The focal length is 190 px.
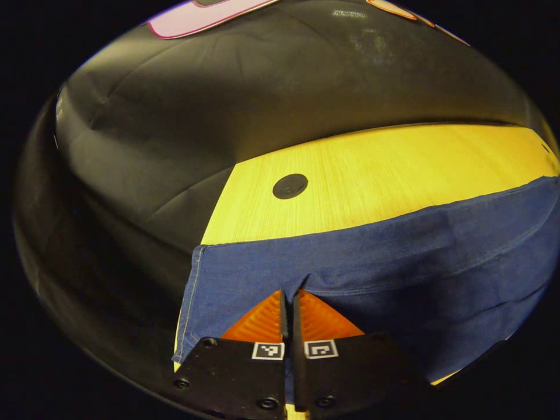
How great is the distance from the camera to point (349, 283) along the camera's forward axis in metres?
0.13

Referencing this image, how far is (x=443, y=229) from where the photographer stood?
0.12 m

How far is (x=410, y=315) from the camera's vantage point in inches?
3.54

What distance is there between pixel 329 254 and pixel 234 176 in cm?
25.7

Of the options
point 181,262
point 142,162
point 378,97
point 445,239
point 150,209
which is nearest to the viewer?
point 445,239

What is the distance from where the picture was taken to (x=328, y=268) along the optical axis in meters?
0.15

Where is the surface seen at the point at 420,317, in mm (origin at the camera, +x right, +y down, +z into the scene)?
(104, 91, 85)

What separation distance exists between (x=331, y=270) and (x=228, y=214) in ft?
0.59

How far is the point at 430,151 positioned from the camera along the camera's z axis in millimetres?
196

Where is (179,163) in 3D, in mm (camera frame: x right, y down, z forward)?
(-221, -116, 349)

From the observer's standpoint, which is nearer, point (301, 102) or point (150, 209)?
point (301, 102)

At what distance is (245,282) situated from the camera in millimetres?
173

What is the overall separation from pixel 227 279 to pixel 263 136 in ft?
0.90

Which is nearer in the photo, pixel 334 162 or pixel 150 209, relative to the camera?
pixel 334 162

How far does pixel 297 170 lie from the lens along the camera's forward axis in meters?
0.28

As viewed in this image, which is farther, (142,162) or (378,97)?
(142,162)

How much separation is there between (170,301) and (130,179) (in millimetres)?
445

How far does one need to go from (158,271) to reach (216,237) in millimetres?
399

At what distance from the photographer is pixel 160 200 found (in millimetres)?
397

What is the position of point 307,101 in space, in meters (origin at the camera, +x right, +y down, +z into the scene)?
(0.042, -0.199, 0.247)

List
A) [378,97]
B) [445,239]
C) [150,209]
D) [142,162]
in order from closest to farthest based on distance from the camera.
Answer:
1. [445,239]
2. [378,97]
3. [142,162]
4. [150,209]

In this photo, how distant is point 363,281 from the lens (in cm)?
12.8

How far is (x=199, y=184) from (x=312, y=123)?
0.29 meters
